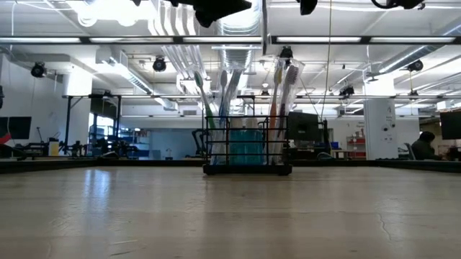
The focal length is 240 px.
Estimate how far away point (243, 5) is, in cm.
44.4
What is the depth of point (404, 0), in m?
0.381
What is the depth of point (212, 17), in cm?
46.4
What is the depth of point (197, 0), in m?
0.440
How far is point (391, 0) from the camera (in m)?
0.359
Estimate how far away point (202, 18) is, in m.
0.478
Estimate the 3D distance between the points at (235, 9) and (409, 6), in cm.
29.4
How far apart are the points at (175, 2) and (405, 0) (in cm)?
39.0
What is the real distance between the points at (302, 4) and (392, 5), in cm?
16.3
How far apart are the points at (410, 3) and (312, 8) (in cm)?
15.4
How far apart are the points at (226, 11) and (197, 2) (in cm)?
5.8
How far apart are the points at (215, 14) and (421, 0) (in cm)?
34.3
